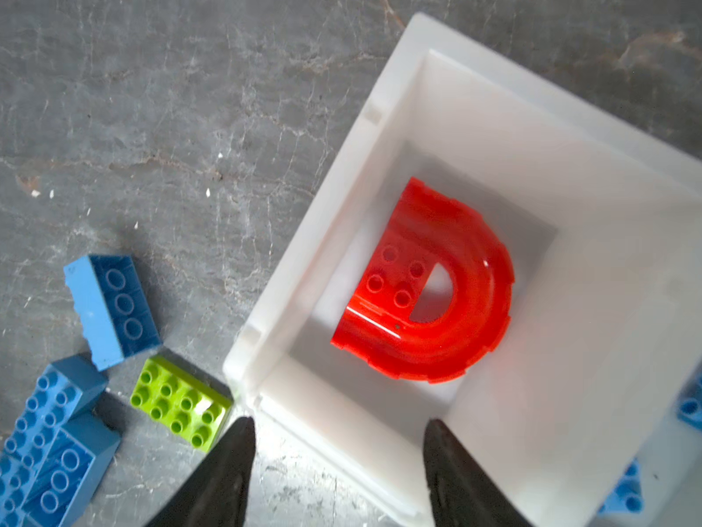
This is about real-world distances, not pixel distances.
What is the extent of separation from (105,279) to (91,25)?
6.77 inches

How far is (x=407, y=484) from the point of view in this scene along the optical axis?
143 mm

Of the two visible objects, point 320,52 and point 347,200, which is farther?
point 320,52

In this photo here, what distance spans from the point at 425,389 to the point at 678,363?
4.24 inches

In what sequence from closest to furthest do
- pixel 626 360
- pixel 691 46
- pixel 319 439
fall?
pixel 626 360, pixel 319 439, pixel 691 46

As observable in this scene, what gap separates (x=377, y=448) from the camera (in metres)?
0.15

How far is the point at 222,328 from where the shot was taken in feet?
0.64

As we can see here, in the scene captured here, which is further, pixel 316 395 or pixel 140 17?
pixel 140 17

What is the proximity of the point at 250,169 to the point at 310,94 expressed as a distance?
2.32 inches

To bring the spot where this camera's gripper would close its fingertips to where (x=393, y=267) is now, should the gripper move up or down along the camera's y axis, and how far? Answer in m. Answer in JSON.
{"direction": "up", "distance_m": 0.048}

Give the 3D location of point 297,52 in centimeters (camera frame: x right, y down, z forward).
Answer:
(-3.5, -12.6, 18.7)

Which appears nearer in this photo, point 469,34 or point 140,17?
point 469,34

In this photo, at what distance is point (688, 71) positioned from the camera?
16.5cm

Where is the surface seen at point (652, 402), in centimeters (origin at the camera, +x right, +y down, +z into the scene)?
(9.6, 4.1, 9.7)

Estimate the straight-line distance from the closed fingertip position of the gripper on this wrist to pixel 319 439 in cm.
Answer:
5.6

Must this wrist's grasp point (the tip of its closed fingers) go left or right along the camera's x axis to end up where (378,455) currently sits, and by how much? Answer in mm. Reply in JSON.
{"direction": "right", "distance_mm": 18}

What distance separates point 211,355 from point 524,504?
7.09 inches

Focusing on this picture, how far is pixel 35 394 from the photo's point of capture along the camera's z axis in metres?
0.19

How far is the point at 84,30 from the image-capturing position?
203 mm

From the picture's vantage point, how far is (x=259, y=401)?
5.63 inches

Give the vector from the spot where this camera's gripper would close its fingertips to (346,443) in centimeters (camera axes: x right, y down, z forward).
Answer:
(0.2, 3.1, 4.9)

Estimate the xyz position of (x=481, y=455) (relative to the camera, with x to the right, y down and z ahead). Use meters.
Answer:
(0.056, 0.077, 0.129)

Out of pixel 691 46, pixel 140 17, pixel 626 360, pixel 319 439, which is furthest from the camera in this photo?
pixel 140 17

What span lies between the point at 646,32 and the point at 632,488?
0.727 feet

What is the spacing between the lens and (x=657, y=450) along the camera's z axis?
16.5cm

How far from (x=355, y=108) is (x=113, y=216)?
181 mm

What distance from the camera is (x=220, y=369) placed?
195mm
